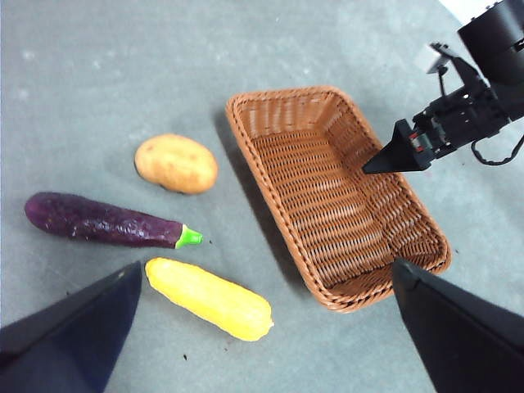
Side to side, the width of the glossy purple eggplant is about 0.04 meters.
Looking through the camera, the glossy purple eggplant is about 0.36 meters away.
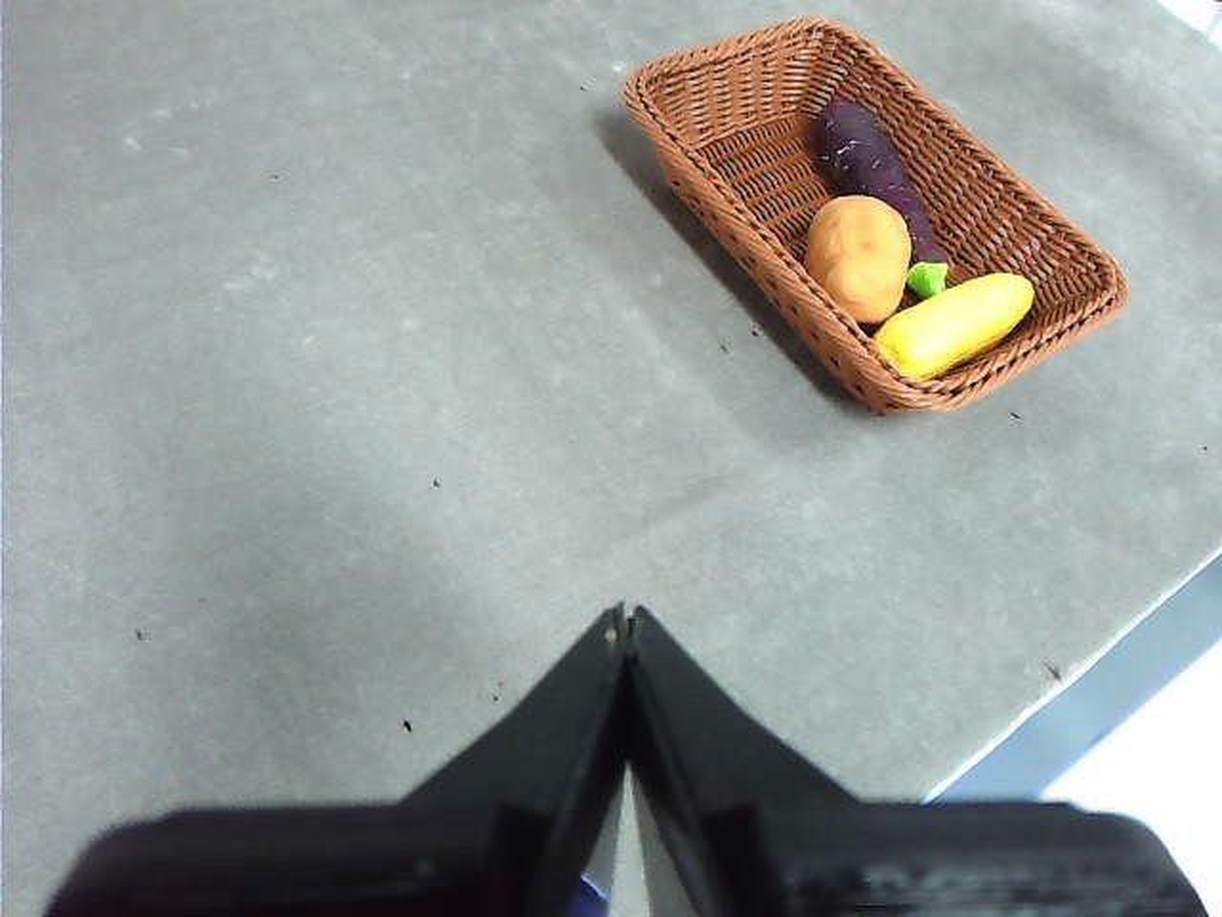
Side to side, the width of the orange-brown potato is about 0.06 meters.
Looking through the camera, the brown wicker basket is about 0.59 meters away.
